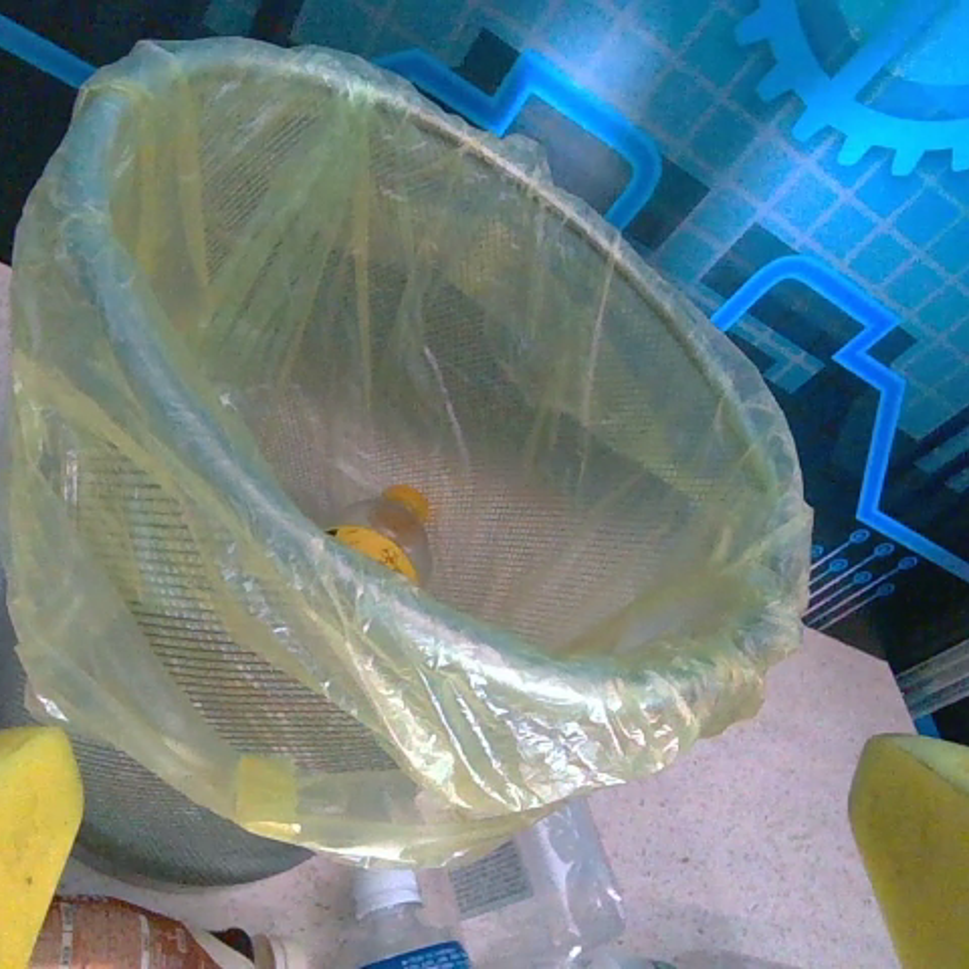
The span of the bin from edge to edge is 261 millimetres.
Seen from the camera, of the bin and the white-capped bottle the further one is the white-capped bottle.
